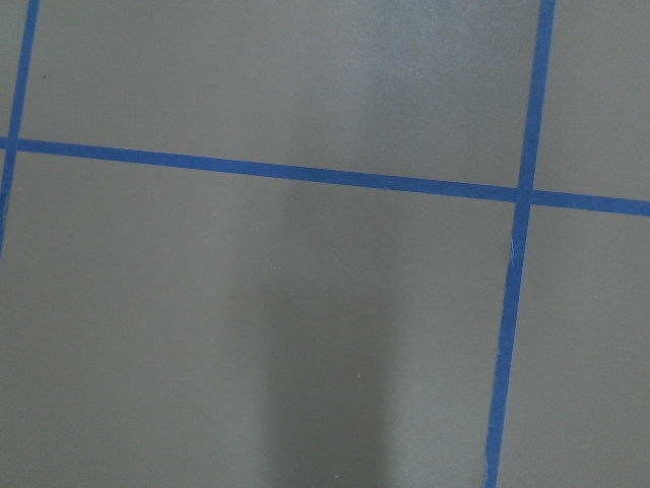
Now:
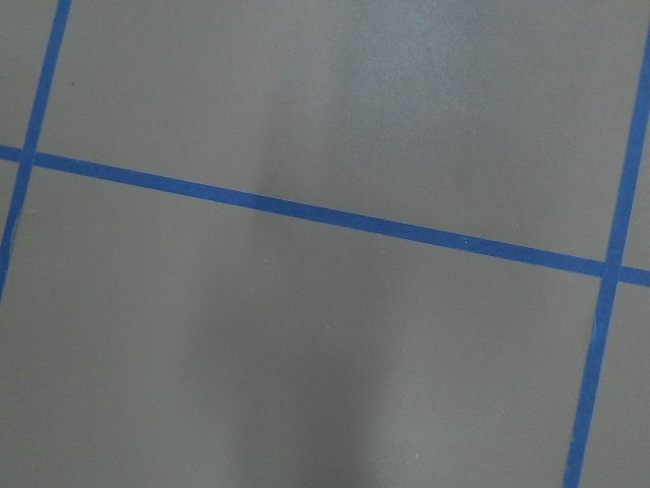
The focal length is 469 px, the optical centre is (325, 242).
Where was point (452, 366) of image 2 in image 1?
[386, 293]
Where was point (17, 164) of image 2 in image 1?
[5, 150]
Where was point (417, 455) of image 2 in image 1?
[361, 375]
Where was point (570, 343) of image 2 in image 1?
[490, 264]
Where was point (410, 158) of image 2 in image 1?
[336, 111]
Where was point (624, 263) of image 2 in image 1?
[535, 187]
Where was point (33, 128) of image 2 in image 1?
[14, 119]
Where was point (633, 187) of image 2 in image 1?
[539, 117]
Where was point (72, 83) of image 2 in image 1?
[44, 77]
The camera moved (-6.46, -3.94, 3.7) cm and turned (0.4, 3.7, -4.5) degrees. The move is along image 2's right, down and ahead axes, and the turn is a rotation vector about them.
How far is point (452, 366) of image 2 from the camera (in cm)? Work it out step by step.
In image 1: (386, 293)
Lens distortion: small
Corrected for the turn = (386, 293) rotated by (-0.4, -3.7, 4.5) degrees = (351, 299)
Parallax in x = 351 - 452 = -101 px
Pixels from centre = 351 - 325 = 26 px
Depth = (focal length * move right - pixels from centre * move ahead) / parallax = (469 * (-6.46) - 26 * 3.7) / (-101) = (-3029.74 - 96.2) / (-101) = -3125.94 / (-101) = 30.9 cm
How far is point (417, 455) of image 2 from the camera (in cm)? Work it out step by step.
In image 1: (361, 375)
Lens distortion: small
Corrected for the turn = (361, 375) rotated by (-0.4, -3.7, 4.5) degrees = (320, 379)
Parallax in x = 320 - 417 = -97 px
Pixels from centre = 320 - 325 = -5 px
Depth = (focal length * move right - pixels from centre * move ahead) / parallax = (469 * (-6.46) - (-5) * 3.7) / (-97) = (-3029.74 - (-18.5)) / (-97) = -3011.24 / (-97) = 31.0 cm
